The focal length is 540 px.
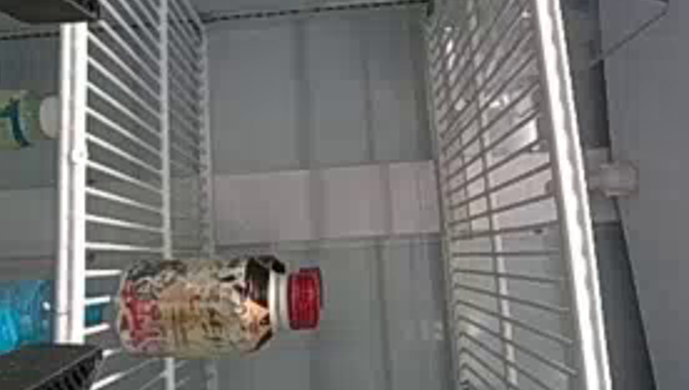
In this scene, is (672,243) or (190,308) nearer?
(190,308)

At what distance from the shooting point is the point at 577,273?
0.976ft

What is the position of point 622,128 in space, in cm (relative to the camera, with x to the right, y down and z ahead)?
(30.3, -7.3, 61.8)

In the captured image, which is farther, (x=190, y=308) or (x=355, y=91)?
(x=355, y=91)

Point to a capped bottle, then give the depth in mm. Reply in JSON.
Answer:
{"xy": [203, 308], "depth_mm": 339}

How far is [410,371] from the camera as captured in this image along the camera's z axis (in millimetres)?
649

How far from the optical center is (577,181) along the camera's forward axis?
0.304 m

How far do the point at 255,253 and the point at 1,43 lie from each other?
42.4 cm

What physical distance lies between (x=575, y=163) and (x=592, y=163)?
364mm

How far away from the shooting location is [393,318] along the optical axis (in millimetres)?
654

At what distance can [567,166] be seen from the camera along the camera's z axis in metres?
0.305

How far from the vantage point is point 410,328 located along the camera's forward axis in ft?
2.142

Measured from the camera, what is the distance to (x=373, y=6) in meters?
0.647

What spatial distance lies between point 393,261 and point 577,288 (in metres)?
0.365

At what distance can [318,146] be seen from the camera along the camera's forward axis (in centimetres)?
66.5

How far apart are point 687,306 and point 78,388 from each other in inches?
21.93

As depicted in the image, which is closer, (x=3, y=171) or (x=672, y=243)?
(x=672, y=243)

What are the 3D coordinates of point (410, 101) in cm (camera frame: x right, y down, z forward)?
(7.9, -11.5, 67.1)
